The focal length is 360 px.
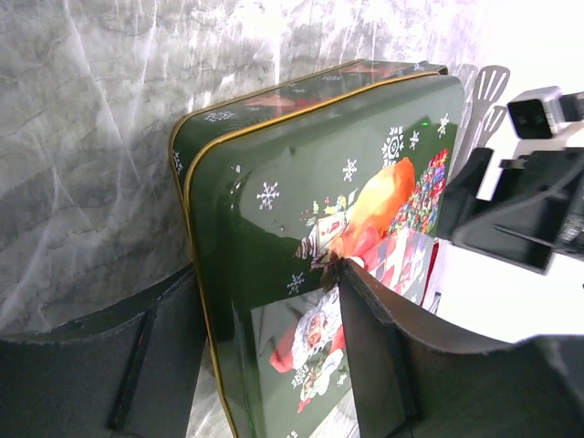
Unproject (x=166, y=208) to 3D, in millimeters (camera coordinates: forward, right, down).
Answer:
(143, -50, -5)

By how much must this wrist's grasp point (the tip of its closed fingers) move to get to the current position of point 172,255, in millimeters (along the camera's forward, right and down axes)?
(3, -45, -3)

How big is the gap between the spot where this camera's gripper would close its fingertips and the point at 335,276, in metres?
0.027

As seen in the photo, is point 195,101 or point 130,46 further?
point 195,101

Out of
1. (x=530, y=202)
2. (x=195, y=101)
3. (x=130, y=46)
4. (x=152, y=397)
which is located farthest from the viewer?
(x=530, y=202)

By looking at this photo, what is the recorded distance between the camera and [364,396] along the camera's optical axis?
10.0 centimetres

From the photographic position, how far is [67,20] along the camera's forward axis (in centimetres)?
9.8

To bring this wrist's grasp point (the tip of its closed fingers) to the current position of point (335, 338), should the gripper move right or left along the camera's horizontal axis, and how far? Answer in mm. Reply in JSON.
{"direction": "right", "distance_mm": 28}

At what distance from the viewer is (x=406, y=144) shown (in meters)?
0.163

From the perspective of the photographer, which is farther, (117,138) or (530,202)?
(530,202)

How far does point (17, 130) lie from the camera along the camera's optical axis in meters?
0.096

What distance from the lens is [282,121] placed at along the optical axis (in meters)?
0.123

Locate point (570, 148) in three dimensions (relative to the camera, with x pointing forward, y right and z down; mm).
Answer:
(275, 218, -57)

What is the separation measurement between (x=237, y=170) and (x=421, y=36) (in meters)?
0.287

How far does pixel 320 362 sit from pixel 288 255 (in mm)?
72

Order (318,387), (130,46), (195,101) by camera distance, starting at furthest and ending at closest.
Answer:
(318,387) → (195,101) → (130,46)

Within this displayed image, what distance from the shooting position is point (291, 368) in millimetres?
150

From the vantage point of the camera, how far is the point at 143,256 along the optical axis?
0.461 ft

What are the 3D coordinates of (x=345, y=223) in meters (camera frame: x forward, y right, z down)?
(0.146, 0.022, 0.001)

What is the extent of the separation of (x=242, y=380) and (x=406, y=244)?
0.121m

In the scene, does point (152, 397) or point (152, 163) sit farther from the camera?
point (152, 163)

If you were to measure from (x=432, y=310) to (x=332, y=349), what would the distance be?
77.5 cm

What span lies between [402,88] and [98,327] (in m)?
0.146

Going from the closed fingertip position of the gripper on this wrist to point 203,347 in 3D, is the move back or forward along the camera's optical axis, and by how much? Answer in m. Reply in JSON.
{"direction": "back", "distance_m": 0.019}

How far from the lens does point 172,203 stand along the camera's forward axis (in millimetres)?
145

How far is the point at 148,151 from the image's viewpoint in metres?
0.129

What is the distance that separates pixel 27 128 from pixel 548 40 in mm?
815
